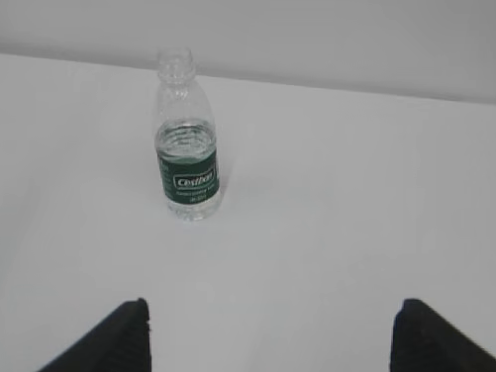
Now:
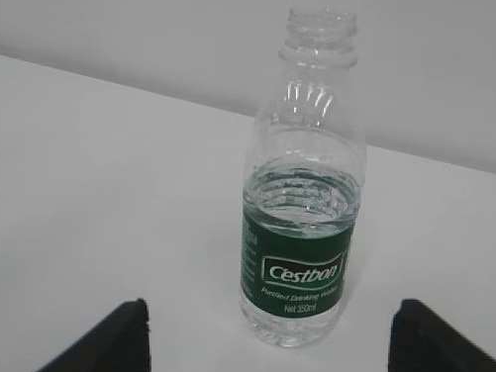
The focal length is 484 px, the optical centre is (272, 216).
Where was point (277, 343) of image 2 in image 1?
[191, 219]
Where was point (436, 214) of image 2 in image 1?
[273, 123]
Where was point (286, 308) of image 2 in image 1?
[191, 199]
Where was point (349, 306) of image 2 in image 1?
[227, 190]
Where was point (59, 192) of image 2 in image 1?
[22, 157]
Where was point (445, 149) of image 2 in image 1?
[278, 72]
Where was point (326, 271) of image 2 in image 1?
[206, 176]
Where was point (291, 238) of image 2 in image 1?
[185, 164]
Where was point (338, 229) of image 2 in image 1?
[208, 153]
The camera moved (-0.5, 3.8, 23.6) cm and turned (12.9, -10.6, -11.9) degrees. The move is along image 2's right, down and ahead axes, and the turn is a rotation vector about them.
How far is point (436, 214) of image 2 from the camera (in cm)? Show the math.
In image 1: (273, 123)
Lens distortion: small
Without the rotation = (273, 123) rotated by (-12.9, 10.6, 11.9) degrees = (371, 243)
Parallax in x = 371 - 436 = -65 px
Pixels from centre = 371 - 272 = 99 px
Depth = (focal length * move right - pixels from centre * move ahead) / parallax = (484 * (-0.5) - 99 * 23.6) / (-65) = (-242 - 2336.4) / (-65) = -2578.4 / (-65) = 39.7 cm
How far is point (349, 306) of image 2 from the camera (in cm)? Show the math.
In image 1: (227, 190)
Lens distortion: small
Without the rotation = (227, 190) rotated by (-12.9, 10.6, 11.9) degrees = (311, 300)
Parallax in x = 311 - 349 = -38 px
Pixels from centre = 311 - 272 = 39 px
Depth = (focal length * move right - pixels from centre * move ahead) / parallax = (484 * (-0.5) - 39 * 23.6) / (-38) = (-242 - 920.4) / (-38) = -1162.4 / (-38) = 30.6 cm
